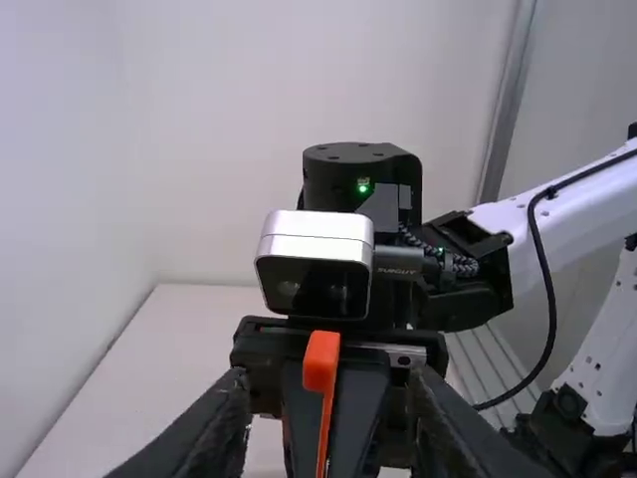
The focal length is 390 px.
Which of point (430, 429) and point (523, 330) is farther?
point (523, 330)

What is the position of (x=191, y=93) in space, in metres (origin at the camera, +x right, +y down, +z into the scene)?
(-0.282, -0.311, 0.803)

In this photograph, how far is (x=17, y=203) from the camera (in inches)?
20.98

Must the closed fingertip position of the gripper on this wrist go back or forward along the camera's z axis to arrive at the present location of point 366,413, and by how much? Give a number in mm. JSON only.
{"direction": "forward", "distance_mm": 55}

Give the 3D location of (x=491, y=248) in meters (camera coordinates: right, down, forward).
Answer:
(0.113, 0.004, 0.268)

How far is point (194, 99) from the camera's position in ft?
2.65

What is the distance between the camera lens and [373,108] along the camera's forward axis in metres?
0.81

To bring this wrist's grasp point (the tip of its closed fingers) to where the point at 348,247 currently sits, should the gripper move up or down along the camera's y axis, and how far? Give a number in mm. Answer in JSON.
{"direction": "up", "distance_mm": 33}

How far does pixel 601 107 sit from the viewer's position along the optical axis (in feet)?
2.04

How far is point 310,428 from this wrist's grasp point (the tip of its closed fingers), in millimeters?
61

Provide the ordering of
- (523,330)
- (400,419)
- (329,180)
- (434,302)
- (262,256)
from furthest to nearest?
(523,330)
(434,302)
(329,180)
(400,419)
(262,256)

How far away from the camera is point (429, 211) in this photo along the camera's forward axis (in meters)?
0.90

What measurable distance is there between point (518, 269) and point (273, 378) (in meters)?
0.20

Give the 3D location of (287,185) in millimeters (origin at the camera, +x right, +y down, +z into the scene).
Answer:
(-90, -129, 881)

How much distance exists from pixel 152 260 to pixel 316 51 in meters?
0.62

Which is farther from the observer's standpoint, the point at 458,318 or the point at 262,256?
the point at 458,318

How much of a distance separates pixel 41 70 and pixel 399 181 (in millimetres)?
621

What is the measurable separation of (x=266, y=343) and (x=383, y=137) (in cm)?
72.7

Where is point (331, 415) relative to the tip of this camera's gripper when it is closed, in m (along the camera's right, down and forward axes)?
(0.001, 0.032, 0.055)

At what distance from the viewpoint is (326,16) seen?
74.4cm

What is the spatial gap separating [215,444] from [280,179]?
0.83 m

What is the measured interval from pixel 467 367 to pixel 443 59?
0.60m

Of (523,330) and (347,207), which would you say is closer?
(347,207)

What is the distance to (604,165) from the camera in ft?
1.01

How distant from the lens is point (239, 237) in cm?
93.7

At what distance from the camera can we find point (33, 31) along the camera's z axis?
55.8 cm

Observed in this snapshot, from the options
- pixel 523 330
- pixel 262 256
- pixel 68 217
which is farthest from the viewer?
pixel 523 330
